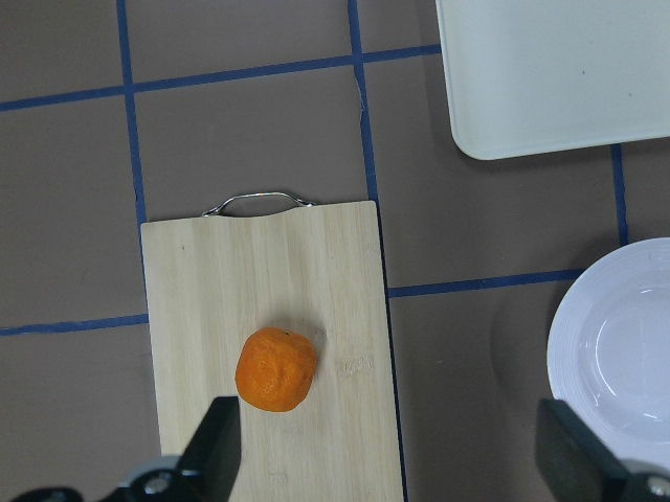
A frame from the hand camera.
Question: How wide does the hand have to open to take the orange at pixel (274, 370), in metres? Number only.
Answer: 0.071

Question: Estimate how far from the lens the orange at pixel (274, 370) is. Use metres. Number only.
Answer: 0.428

